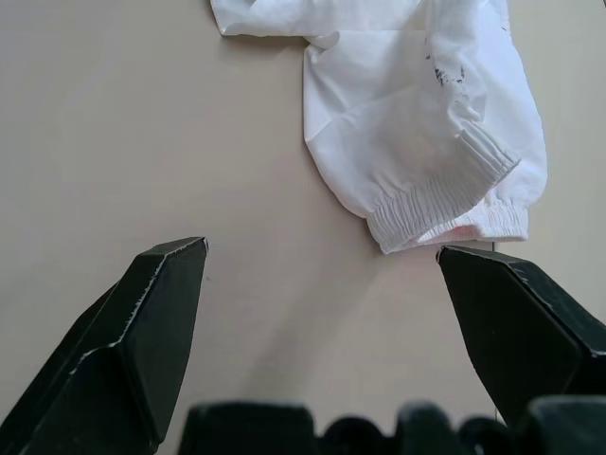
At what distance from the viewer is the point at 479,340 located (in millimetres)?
80

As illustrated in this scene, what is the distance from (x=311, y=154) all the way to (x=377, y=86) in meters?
0.06

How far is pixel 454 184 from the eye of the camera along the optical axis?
17.4cm

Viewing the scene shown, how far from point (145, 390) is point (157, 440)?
0.01 m

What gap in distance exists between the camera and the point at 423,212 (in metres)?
0.19

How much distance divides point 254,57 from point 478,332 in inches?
7.18

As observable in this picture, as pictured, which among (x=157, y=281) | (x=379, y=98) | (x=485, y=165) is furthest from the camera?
(x=379, y=98)

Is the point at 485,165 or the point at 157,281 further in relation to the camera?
the point at 485,165

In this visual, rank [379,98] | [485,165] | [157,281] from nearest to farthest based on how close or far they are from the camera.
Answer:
[157,281] < [485,165] < [379,98]

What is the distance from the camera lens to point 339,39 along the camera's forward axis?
0.22 metres

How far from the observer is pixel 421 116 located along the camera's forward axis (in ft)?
0.59

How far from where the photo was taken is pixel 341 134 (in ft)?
0.72

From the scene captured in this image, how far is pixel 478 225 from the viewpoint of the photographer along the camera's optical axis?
0.758 ft

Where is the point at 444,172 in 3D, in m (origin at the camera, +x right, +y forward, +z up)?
(0.069, 0.176, 0.025)

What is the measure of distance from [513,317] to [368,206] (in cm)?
14.6

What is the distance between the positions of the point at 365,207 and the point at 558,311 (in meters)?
0.15

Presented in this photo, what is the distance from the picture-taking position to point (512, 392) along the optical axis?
6.9cm

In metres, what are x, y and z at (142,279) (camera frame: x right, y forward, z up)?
(-0.028, 0.068, -0.010)

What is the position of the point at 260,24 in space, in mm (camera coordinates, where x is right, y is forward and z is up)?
(-20, 203, 109)

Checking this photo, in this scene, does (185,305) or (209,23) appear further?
(209,23)

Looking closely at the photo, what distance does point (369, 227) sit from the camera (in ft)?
0.71

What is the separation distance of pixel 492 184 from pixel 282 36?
0.463 feet

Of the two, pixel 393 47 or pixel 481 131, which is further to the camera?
pixel 393 47
